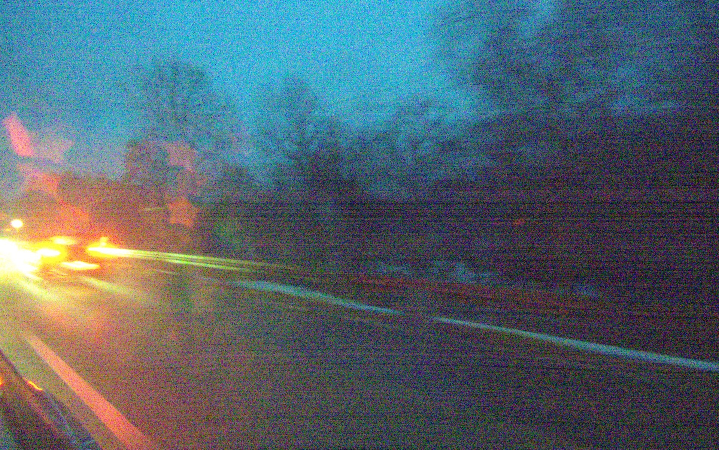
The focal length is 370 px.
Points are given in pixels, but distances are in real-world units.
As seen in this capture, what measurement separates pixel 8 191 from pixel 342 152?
3085 cm

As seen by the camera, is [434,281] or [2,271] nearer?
[2,271]

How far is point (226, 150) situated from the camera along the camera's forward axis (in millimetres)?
51931

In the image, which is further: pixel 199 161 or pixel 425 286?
pixel 199 161

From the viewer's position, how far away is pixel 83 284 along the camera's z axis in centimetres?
849

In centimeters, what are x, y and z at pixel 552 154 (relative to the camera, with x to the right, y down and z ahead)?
(1222, -411, 2297)

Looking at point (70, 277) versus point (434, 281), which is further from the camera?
point (434, 281)

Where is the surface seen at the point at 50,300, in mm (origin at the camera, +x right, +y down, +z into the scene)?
(-6695, 1636, 8241)

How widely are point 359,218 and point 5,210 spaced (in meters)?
32.1

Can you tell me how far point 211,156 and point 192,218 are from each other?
36.0 ft

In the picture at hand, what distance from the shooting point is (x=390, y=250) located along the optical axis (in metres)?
26.2

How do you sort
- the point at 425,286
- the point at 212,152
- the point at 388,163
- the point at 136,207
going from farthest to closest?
the point at 136,207, the point at 212,152, the point at 388,163, the point at 425,286

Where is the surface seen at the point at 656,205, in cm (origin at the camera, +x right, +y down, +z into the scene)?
(1321, -78, 1632)

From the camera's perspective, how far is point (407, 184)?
3727 centimetres

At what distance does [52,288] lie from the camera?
8.51 metres

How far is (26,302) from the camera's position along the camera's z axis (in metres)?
8.30

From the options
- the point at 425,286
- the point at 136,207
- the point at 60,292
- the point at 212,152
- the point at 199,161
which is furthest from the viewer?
the point at 136,207

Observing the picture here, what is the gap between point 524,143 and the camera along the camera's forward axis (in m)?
22.3

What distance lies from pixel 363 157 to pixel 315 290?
11.3m

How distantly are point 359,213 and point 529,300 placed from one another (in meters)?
15.7

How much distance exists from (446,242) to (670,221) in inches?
468

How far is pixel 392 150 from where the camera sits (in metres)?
33.4

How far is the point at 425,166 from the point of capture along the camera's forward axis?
4032 cm
